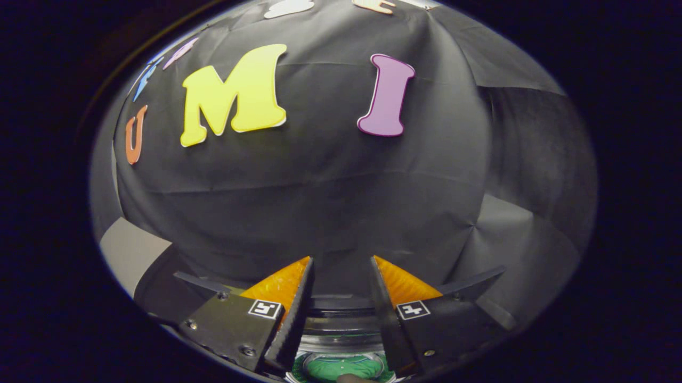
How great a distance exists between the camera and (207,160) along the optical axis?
0.343 meters

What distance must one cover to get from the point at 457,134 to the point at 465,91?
178 millimetres

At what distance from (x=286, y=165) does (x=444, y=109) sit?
1.542 ft

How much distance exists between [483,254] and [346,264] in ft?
1.622

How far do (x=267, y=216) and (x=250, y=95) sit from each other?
1.239 ft

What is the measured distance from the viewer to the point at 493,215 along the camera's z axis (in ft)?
1.289

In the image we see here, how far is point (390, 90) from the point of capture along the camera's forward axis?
0.350 metres

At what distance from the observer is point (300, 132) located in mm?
369

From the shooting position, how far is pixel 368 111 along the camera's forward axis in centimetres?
37.6

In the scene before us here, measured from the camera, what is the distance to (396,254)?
1.955 ft

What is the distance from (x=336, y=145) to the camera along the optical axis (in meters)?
0.406

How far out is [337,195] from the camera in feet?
1.562

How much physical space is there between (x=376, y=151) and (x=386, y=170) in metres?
0.067

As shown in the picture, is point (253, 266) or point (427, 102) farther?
point (253, 266)

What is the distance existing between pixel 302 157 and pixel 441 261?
61.9cm

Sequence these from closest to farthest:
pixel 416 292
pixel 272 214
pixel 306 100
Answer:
pixel 416 292, pixel 306 100, pixel 272 214

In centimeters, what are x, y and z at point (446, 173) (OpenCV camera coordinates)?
(29.5, -8.5, 44.7)

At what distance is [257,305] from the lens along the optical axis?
63 mm

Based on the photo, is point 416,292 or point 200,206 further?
point 200,206

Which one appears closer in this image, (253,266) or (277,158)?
(277,158)

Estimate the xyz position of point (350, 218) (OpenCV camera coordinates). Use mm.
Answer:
(16, 68, 518)

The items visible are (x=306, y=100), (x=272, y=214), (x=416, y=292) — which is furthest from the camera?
(x=272, y=214)

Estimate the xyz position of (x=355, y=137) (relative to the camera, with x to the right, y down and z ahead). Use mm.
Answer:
(25, -173, 406)
